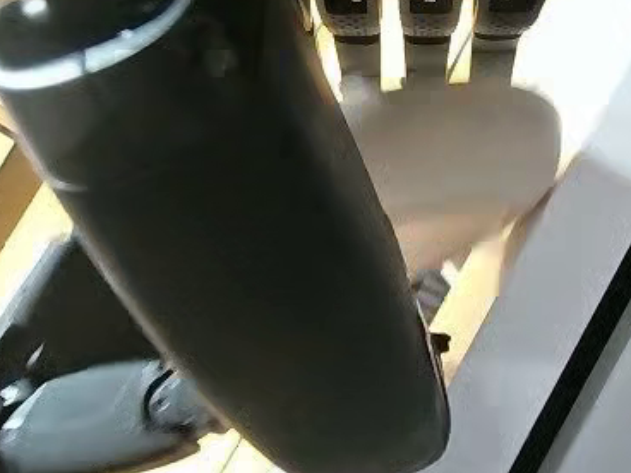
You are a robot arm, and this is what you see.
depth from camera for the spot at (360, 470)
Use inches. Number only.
3.6
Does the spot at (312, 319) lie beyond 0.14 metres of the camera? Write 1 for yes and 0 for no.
0
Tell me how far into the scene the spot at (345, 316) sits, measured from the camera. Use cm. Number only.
7.1
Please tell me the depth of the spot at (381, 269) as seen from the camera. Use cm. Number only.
7.1
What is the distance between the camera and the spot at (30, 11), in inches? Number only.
2.0
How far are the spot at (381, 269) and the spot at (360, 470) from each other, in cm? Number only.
4.1
